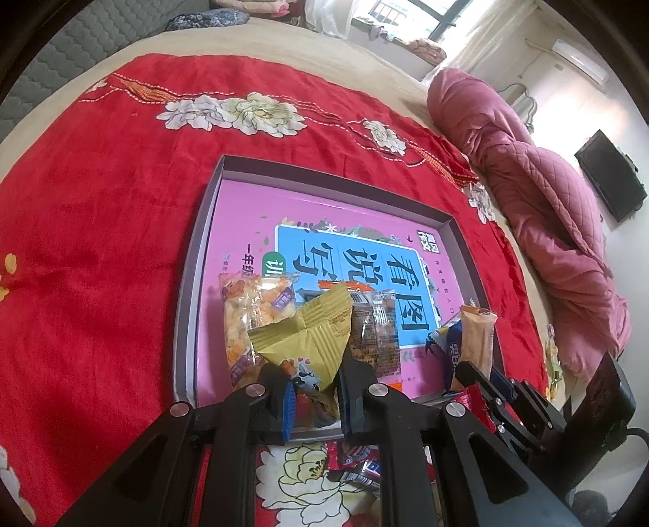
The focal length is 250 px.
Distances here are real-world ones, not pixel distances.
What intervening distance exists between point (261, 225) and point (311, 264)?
56 mm

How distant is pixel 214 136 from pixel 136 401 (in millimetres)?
281

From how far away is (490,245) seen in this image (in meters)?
0.40

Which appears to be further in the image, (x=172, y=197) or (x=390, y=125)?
(x=390, y=125)

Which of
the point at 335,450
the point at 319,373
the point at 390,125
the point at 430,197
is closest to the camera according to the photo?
the point at 319,373

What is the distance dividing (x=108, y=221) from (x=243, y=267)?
0.13 m

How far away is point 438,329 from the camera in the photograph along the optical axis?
0.23m

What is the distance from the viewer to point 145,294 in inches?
5.77

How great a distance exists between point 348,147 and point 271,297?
27.3 cm

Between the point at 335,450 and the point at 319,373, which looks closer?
the point at 319,373

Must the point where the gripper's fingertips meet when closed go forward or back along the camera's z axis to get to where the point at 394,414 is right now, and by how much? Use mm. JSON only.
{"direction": "back", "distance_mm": 66}

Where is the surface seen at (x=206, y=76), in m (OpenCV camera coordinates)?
(-0.197, -0.353, 0.296)

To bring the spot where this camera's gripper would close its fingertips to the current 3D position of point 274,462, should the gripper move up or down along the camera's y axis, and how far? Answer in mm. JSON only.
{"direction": "down", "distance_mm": 88}

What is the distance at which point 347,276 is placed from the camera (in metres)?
0.22

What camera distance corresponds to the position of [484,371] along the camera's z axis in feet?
0.54

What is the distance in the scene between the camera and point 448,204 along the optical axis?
14.69 inches

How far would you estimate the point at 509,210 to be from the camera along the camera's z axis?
1.809 feet

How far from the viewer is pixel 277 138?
28.1 centimetres

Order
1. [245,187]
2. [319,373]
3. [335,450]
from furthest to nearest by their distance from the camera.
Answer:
[245,187] > [335,450] > [319,373]

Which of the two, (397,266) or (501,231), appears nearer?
(397,266)

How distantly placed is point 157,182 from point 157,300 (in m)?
0.12

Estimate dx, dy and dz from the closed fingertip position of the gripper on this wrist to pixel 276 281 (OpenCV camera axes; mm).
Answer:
(-28, -33, 30)

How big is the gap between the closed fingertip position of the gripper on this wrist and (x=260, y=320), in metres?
0.04

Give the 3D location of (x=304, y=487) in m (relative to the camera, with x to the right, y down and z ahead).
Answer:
(-0.010, 0.145, 0.127)

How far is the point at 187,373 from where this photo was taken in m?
0.13

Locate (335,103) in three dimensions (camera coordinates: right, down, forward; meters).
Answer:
(0.030, -0.330, 0.390)

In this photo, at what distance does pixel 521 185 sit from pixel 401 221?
576 mm
